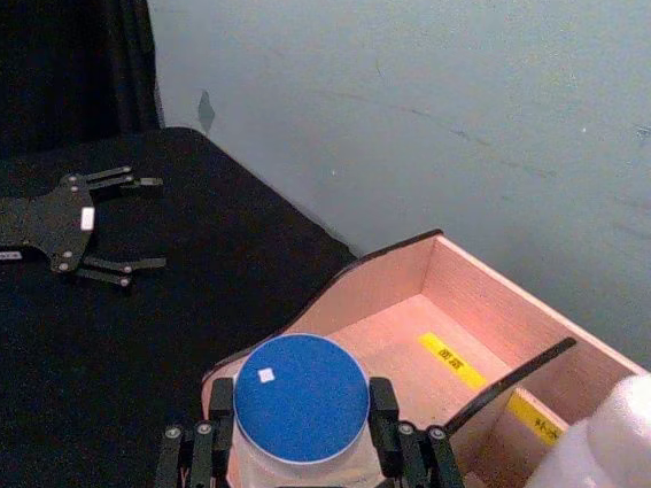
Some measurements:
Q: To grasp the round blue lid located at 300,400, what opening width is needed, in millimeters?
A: Probably around 46 mm.
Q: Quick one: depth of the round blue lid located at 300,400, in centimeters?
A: Looks like 15.1 cm.
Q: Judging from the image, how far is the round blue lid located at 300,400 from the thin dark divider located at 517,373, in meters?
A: The distance is about 0.138 m.
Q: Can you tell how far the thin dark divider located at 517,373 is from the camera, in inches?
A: It's 9.0 in away.
